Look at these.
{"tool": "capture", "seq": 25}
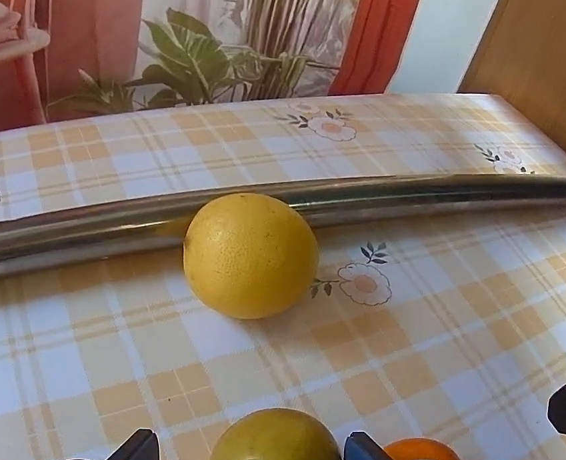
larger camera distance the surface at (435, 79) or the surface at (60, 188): the surface at (435, 79)
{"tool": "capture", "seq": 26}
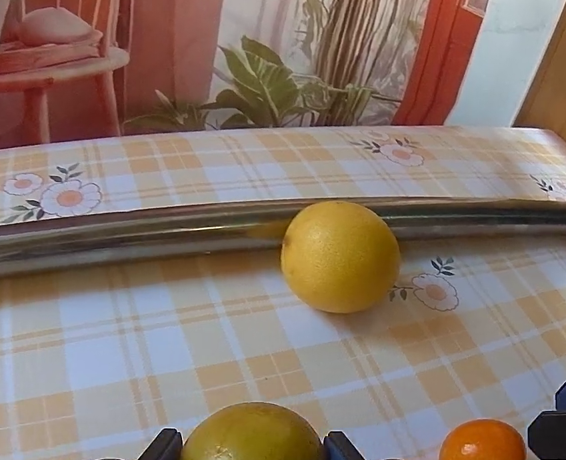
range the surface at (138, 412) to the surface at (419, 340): 15 cm
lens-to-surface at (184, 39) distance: 60 cm
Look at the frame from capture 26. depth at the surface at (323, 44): 65 cm
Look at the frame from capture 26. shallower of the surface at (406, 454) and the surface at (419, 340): the surface at (406, 454)
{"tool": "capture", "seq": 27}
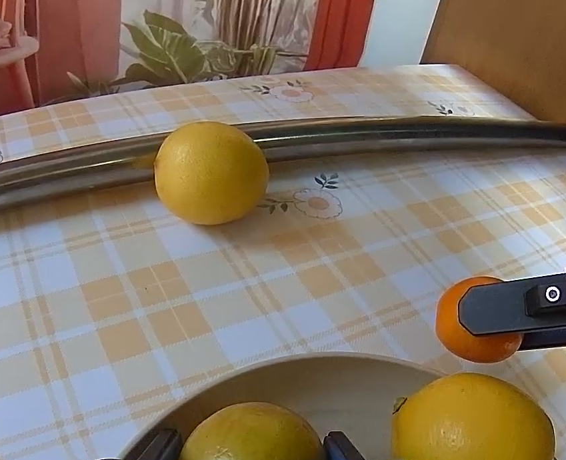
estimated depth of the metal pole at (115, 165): 27 cm
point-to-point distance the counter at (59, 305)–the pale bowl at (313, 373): 12 cm
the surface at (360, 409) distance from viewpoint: 19 cm
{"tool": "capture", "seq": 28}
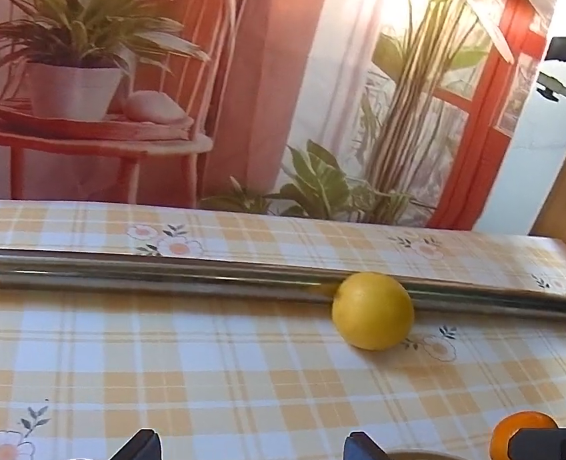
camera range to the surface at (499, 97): 77 cm
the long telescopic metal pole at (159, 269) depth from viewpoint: 34 cm
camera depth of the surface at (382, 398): 32 cm
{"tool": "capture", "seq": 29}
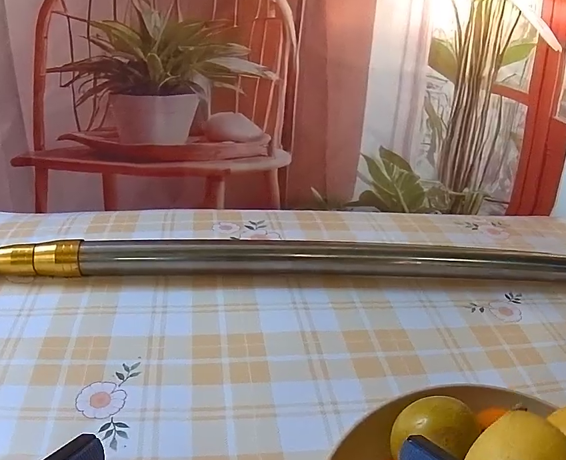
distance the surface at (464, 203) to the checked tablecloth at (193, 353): 66 cm
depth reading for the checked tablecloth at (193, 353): 32 cm
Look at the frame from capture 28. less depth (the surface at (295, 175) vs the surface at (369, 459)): the surface at (369, 459)
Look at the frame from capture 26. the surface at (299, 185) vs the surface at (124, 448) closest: the surface at (124, 448)
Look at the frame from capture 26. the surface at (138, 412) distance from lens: 19 cm
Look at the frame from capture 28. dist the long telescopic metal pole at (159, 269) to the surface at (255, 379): 10 cm
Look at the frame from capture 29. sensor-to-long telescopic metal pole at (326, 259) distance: 40 cm
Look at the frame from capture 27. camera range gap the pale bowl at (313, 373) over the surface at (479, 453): 4 cm
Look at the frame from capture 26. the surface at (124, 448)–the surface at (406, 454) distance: 12 cm
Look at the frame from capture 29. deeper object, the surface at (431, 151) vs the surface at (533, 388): the surface at (431, 151)
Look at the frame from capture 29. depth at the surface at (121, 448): 24 cm
